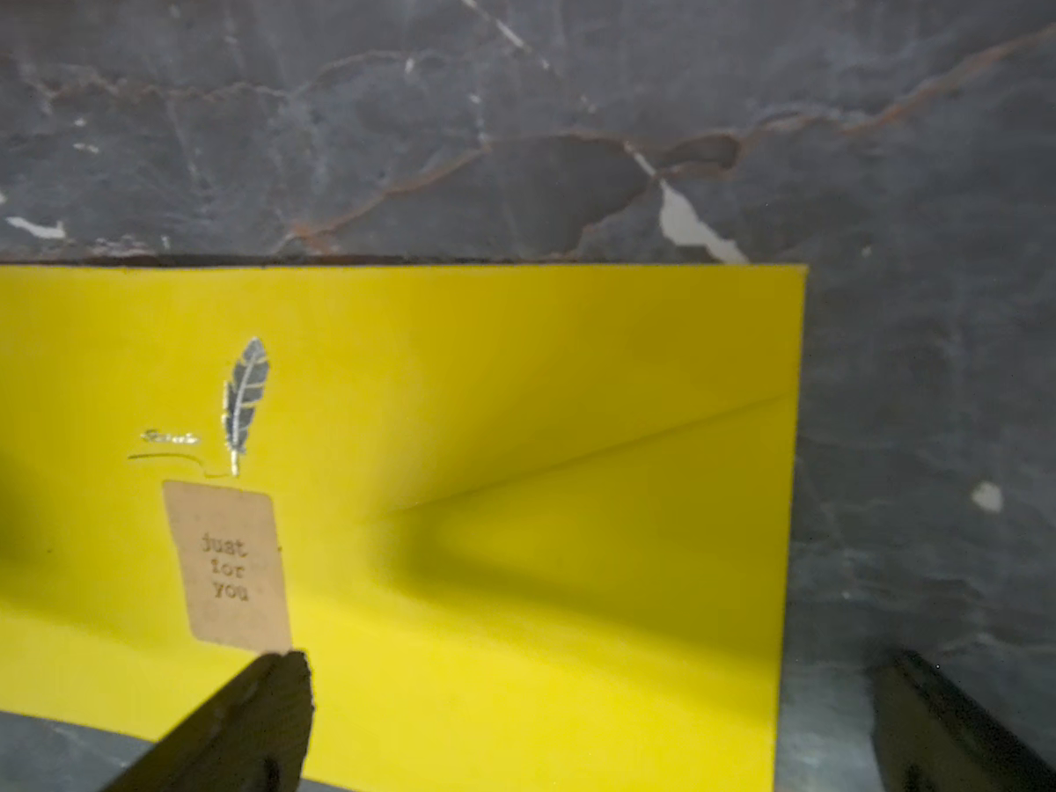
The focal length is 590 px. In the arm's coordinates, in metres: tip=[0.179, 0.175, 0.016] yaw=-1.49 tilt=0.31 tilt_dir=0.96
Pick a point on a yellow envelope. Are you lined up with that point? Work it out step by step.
Yellow envelope: at (520, 438)
Spot straight below the gripper: (607, 634)
Offset right in the picture ≈ -0.015 m
Offset up in the picture ≈ 0.033 m
Picture right, in the arm's axes = (cos(yaw), sin(yaw)) = (cos(-1.49), sin(-1.49)) = (0.081, -0.997)
Picture up, in the arm's axes = (-sin(yaw), cos(yaw)) = (0.997, 0.081)
Move = offset right × picture right + offset up × picture up = -0.015 × (0.081, -0.997) + 0.033 × (0.997, 0.081) = (0.032, 0.018) m
New position = tip + move = (0.179, 0.175) + (0.032, 0.018) = (0.211, 0.193) m
Distance to move = √(0.032² + 0.018²) = 0.037 m
Lined up (within 0.02 m)? 0.037 ≥ 0.02, so no
